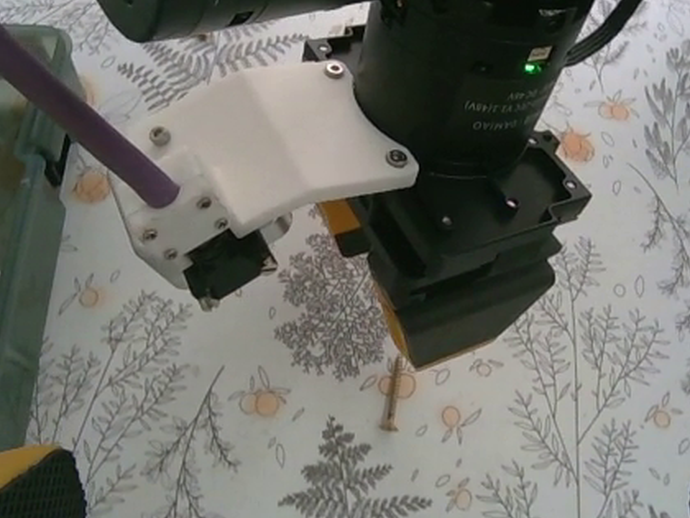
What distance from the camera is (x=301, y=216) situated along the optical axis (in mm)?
320

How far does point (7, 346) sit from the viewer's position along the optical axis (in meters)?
0.24

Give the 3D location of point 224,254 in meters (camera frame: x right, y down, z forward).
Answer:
(-0.031, -0.001, 0.170)

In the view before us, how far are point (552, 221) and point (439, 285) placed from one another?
3.9cm

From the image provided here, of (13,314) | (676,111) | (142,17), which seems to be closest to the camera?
(142,17)

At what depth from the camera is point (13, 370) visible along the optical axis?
0.25 meters

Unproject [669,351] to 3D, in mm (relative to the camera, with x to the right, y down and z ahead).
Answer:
(154, 44, 301)

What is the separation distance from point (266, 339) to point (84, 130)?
0.585ft

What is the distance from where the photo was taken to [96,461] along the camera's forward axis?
0.27 m

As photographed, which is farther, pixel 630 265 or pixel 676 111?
pixel 676 111

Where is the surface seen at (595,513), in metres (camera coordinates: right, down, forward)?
(0.105, 0.107, 0.270)

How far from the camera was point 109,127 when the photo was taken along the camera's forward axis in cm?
13.0

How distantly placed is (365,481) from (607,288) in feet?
0.49

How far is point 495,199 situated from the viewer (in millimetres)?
185

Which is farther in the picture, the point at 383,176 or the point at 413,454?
the point at 413,454

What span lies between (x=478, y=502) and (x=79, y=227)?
21.9 centimetres

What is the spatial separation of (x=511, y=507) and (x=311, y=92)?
19.0cm

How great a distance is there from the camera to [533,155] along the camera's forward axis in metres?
0.20

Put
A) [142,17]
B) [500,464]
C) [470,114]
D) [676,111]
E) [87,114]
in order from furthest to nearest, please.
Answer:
[676,111] > [500,464] > [470,114] > [87,114] > [142,17]

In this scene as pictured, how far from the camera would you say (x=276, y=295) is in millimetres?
302

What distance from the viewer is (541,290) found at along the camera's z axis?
216 mm

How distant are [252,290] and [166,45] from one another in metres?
0.15
